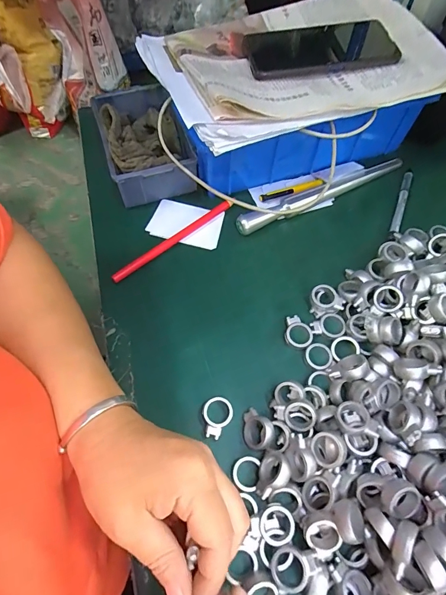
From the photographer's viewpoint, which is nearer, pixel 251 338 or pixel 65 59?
pixel 251 338

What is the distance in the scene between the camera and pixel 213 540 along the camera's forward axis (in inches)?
7.15

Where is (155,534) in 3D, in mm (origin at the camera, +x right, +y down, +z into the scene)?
(-37, 129, 188)

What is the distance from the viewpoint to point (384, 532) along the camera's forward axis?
23.4 cm

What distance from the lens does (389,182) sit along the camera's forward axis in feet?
1.42

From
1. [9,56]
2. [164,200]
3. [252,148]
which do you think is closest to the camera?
[252,148]

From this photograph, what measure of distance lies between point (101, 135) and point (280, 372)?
12.76 inches

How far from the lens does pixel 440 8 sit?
39.4cm

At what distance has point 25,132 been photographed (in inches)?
68.93

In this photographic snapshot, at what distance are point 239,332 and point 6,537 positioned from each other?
0.23 metres

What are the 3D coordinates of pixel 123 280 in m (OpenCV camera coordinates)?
(-0.106, -0.018, 0.369)

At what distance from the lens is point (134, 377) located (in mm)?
327

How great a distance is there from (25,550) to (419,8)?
2.002 feet

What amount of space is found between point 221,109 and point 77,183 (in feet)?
4.92

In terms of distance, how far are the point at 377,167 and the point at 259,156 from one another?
154 mm

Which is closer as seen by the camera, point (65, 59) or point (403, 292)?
point (403, 292)

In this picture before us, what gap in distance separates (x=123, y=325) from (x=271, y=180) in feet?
0.82

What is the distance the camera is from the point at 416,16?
15.89 inches

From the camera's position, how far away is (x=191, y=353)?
33.6cm

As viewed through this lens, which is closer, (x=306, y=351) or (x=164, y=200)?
(x=306, y=351)

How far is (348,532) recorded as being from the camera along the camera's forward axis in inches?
9.32

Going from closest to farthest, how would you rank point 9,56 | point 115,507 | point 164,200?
point 115,507 → point 164,200 → point 9,56

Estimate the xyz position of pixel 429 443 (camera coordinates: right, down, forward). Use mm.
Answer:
(152, 108, 254)
